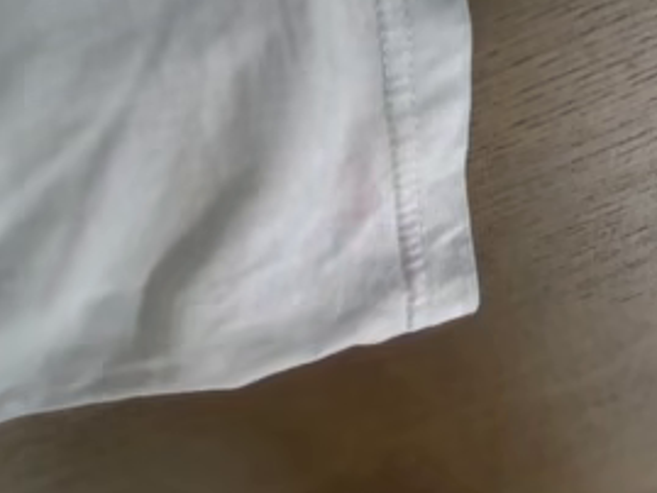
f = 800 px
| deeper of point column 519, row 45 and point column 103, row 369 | point column 103, row 369 |
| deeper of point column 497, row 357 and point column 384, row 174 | point column 497, row 357 |
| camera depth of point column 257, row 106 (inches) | 7.5 |
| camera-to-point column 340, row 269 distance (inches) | 8.5 |
